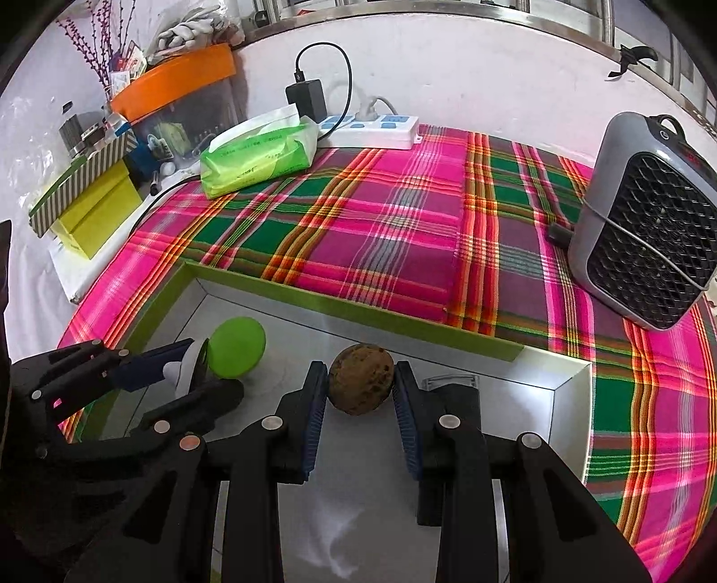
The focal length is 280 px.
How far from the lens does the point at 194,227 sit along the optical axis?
0.816ft

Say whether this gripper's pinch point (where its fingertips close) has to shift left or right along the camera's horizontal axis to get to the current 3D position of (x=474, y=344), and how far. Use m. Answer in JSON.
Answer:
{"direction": "right", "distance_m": 0.049}

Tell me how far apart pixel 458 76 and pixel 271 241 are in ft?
1.187

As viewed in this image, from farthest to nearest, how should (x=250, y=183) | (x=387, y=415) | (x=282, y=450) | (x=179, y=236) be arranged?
(x=250, y=183) > (x=179, y=236) > (x=387, y=415) > (x=282, y=450)

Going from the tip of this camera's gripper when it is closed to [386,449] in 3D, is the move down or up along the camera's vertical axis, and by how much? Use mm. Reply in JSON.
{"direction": "down", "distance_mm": 32}

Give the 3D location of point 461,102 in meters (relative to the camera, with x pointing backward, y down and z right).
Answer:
(-0.314, -0.298, 0.158)

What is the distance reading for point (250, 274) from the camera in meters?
0.190

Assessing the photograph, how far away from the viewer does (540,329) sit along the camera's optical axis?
0.139 metres

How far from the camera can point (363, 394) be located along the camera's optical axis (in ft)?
0.347

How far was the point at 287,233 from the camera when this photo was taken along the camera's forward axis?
0.212 metres

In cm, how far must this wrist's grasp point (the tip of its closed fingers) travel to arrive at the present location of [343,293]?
5.9

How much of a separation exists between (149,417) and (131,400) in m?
0.086

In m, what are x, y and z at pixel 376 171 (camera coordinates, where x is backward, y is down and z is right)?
(-0.263, -0.134, 0.021)

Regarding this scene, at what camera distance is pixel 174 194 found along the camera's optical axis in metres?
0.319

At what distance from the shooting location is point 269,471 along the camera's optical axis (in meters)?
0.060

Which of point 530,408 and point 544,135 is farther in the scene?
point 544,135

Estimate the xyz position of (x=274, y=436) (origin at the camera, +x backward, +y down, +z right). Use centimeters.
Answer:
(-7.2, 4.0, -2.4)

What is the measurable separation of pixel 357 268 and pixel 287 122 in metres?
0.210

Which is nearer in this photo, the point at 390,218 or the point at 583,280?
the point at 583,280

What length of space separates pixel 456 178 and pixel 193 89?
17.67 inches

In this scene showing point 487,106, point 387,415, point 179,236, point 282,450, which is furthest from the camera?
point 487,106

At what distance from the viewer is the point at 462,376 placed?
0.399ft

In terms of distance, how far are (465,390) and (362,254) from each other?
4.62 inches

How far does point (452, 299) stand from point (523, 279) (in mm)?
57

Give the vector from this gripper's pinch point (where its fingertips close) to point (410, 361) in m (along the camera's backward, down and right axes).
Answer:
(-0.008, -0.006, 0.027)

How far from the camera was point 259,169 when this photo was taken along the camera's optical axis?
257 millimetres
